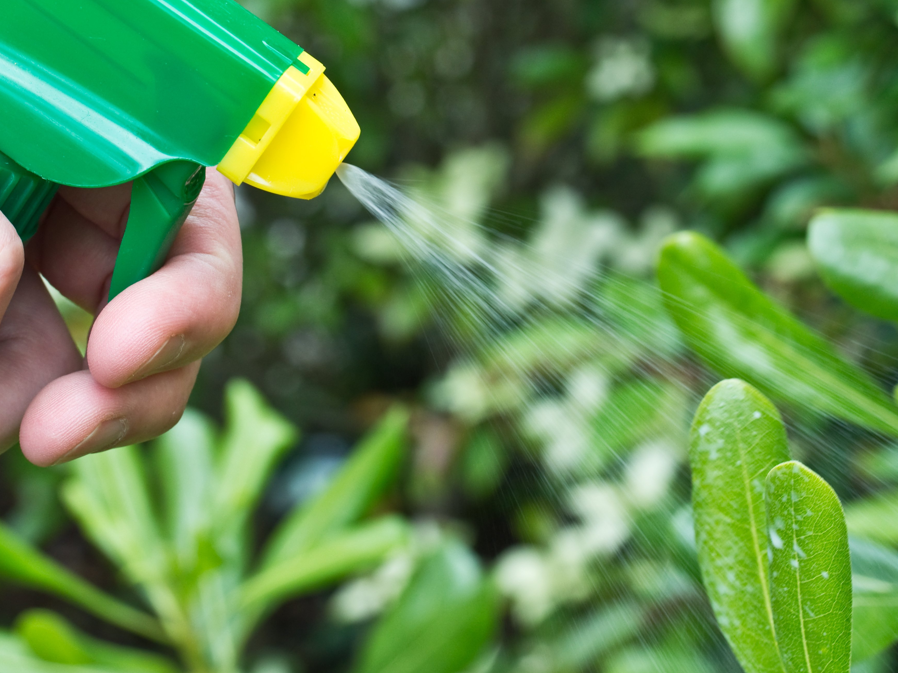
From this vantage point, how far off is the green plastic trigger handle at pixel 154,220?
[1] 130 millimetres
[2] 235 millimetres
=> 2
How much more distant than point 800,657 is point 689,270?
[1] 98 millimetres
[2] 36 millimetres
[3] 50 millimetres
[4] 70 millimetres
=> 4
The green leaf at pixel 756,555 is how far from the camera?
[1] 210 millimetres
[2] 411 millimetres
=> 1
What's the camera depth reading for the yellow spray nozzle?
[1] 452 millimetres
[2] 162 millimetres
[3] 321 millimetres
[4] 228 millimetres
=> 4
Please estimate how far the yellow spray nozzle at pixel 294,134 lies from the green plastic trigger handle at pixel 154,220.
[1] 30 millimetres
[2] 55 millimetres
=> 1
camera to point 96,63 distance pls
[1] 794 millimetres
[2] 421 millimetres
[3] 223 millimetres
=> 3
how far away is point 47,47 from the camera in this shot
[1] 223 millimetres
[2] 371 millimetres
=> 1
